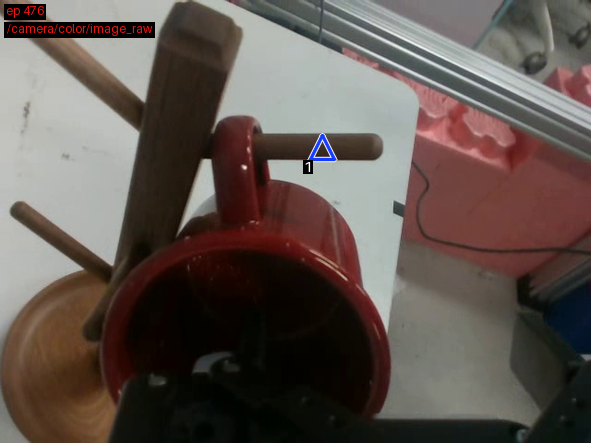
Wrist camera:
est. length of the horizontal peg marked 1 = 44 millimetres.
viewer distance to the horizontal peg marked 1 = 189 millimetres.
